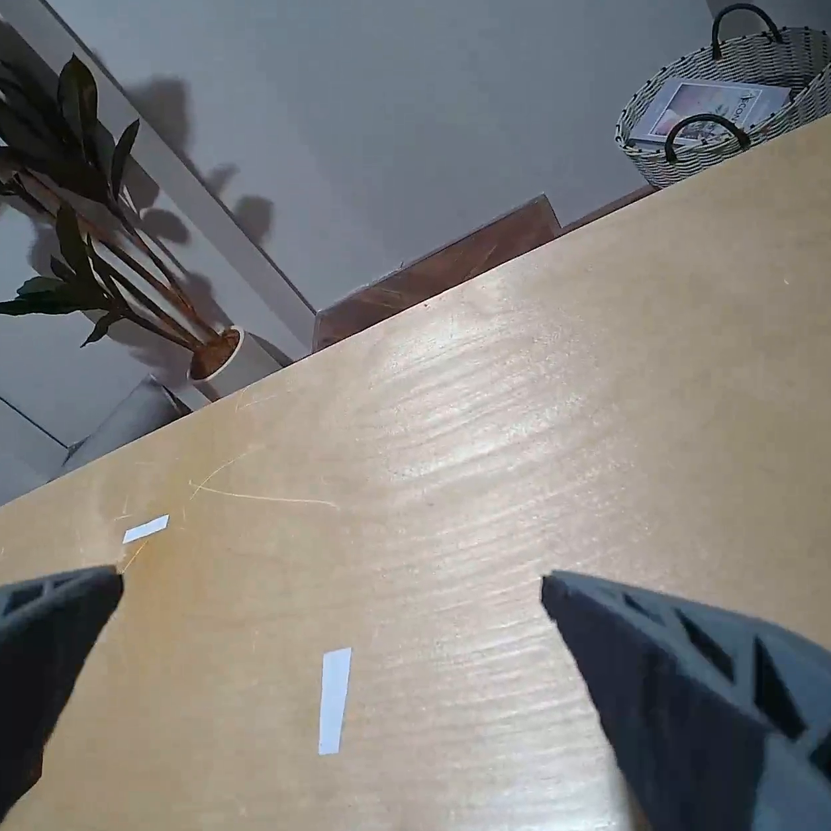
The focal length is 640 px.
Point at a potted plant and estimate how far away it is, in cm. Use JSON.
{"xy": [19, 141], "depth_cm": 143.5}
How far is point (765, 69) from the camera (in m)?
1.08
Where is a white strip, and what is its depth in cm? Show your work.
Pixel: (337, 666)
Edge pixels: (328, 754), (338, 649)
Span in the image = √((338 - 328)² + (754 - 649)²) = 105 px
True span ≈ 4.3 cm
Depth = focal length · true span / span in the image = 640 · 4.3 / 105 = 26.2 cm
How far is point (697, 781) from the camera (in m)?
0.07
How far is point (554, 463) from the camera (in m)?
0.28
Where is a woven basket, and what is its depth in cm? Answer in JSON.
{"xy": [796, 59], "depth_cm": 102.0}
